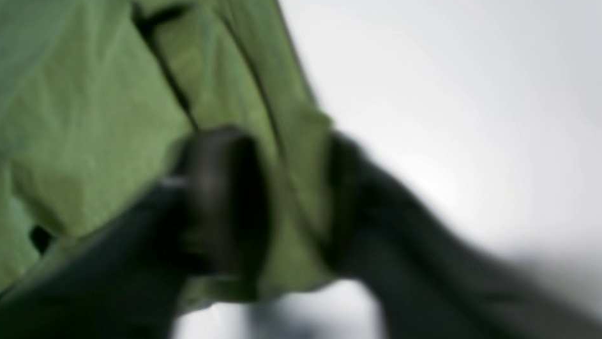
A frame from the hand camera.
- Measure the surface at x=9, y=258 to the surface at x=185, y=118, straight line. (in cm) Reply in plain English.
- The surface at x=9, y=258 and the surface at x=185, y=118 sit about 12.8 centimeters from each other.
- Measure the surface at x=374, y=29 to the surface at x=61, y=232, straight line. (in cm) Reply in plain English.
- The surface at x=374, y=29 and the surface at x=61, y=232 sit about 15.7 centimeters from each other.
- Measure the surface at x=76, y=106 to the surface at x=327, y=116, straight line. (in cm) Reply in plain English.
- The surface at x=76, y=106 and the surface at x=327, y=116 sit about 13.2 centimeters from each other.
- camera to the surface at x=327, y=116 distance pls
(in cm) Reply in plain English.
- Along the camera's viewing axis, the surface at x=327, y=116 is 13.0 centimeters out.
- ok so the surface at x=76, y=106 and the surface at x=374, y=29, which one is further away from the camera in this shot
Reply in plain English.
- Between the surface at x=76, y=106 and the surface at x=374, y=29, the object deeper in the scene is the surface at x=76, y=106.
- Depth-wise, the surface at x=185, y=118 or the surface at x=9, y=258: which comes first? Reply in plain English.
- Between the surface at x=185, y=118 and the surface at x=9, y=258, the one closer to the camera is the surface at x=185, y=118.
- How far away does the surface at x=61, y=232 sit from the point where this was shot, in cm? Reply in plain English.
- Measured from the camera, the surface at x=61, y=232 is 14.8 centimeters away.
- For this image, is the surface at x=209, y=327 less than 8 centimeters away from the camera? (Y/N)
- N.
